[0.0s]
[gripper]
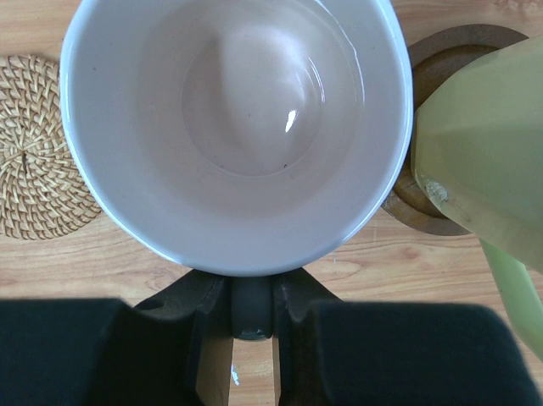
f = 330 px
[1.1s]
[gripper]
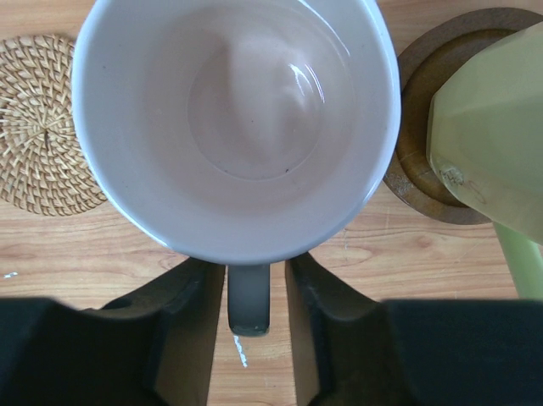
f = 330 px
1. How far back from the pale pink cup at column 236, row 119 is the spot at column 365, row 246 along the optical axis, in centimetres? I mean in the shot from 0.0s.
That's about 6.5cm.
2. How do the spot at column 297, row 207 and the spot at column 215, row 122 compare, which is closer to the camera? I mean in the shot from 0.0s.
The spot at column 297, row 207, by the look of it.
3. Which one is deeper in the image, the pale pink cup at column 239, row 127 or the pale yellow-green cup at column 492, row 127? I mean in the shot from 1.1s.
That's the pale pink cup.
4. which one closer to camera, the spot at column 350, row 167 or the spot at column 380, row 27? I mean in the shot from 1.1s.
The spot at column 380, row 27, I think.
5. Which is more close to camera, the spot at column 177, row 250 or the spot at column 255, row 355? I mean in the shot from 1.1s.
The spot at column 177, row 250 is the nearer one.
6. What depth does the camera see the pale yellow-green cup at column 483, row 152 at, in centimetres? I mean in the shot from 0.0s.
The pale yellow-green cup at column 483, row 152 sits about 9.8cm away.
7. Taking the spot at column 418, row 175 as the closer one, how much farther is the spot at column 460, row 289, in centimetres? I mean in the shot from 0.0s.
Around 5.0cm deeper.
